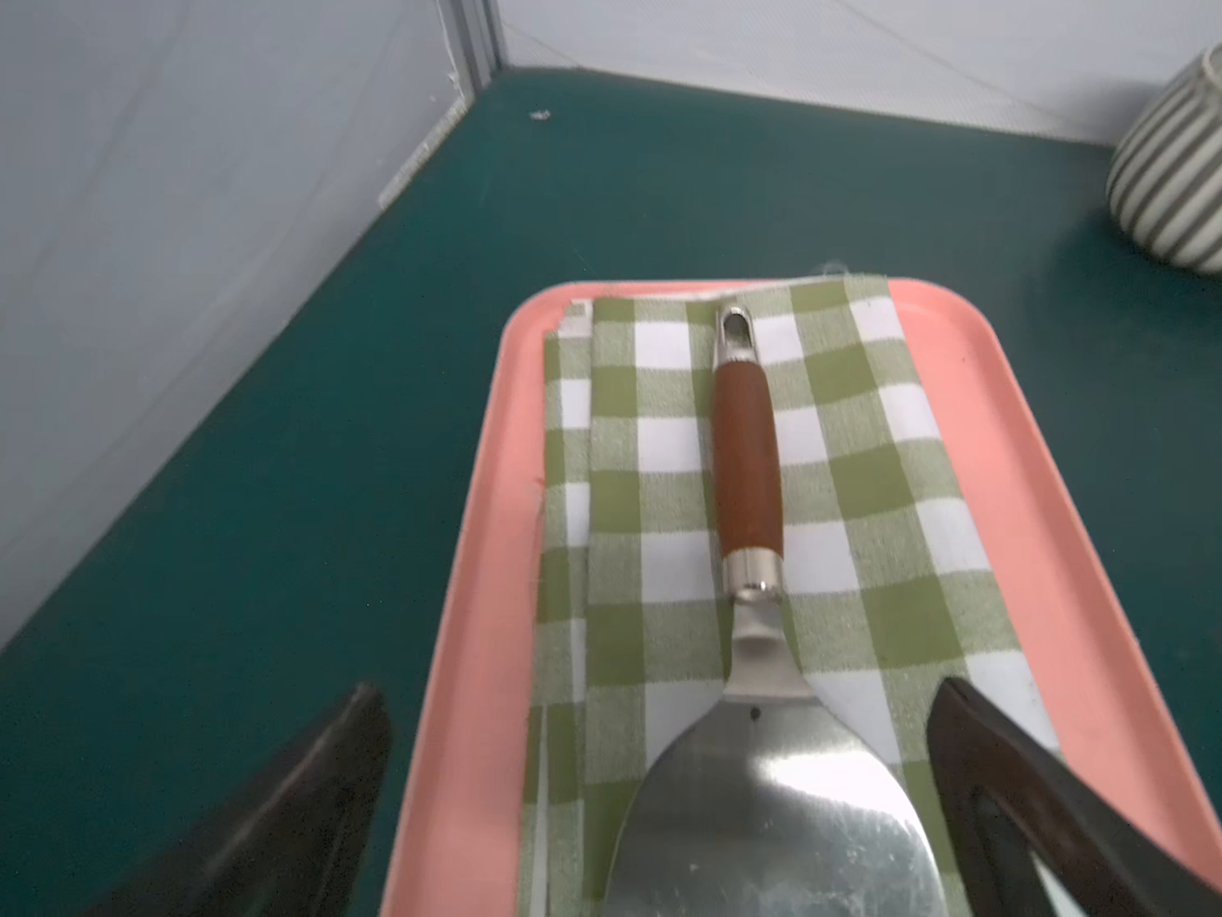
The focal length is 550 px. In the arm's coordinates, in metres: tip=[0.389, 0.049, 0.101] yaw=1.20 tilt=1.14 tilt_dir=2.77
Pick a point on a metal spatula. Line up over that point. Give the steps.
Metal spatula: pixel (746, 460)
Spot straight below the gripper: (660, 771)
Gap right in the image ≈ 0.031 m
Gap up in the image ≈ 0.087 m
Image right, in the arm's axes = (cos(yaw), sin(yaw)) = (cos(1.20), sin(1.20)) = (0.362, 0.932)
Image up, in the arm's axes = (-sin(yaw), cos(yaw)) = (-0.932, 0.362)
Move = gap right · image right + gap up · image up = 0.031 · (0.362, 0.932) + 0.087 · (-0.932, 0.362) = (-0.070, 0.060) m
New position = tip + move = (0.389, 0.049) + (-0.070, 0.060) = (0.319, 0.109) m
Distance to move = √((-0.070)² + 0.060²) = 0.092 m
Lined up already (within 0.02 m)? 0.092 ≥ 0.02, so no
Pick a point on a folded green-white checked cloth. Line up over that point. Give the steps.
Folded green-white checked cloth: pixel (857, 460)
Spot straight below the gripper: (660, 771)
Gap right in the image ≈ 0.076 m
Gap up in the image ≈ 0.095 m
Image right, in the arm's axes = (cos(yaw), sin(yaw)) = (cos(1.20), sin(1.20)) = (0.362, 0.932)
Image up, in the arm's axes = (-sin(yaw), cos(yaw)) = (-0.932, 0.362)
Move = gap right · image right + gap up · image up = 0.076 · (0.362, 0.932) + 0.095 · (-0.932, 0.362) = (-0.061, 0.105) m
New position = tip + move = (0.389, 0.049) + (-0.061, 0.105) = (0.328, 0.154) m
Distance to move = √((-0.061)² + 0.105²) = 0.121 m
Lined up already (within 0.02 m)? 0.121 ≥ 0.02, so no
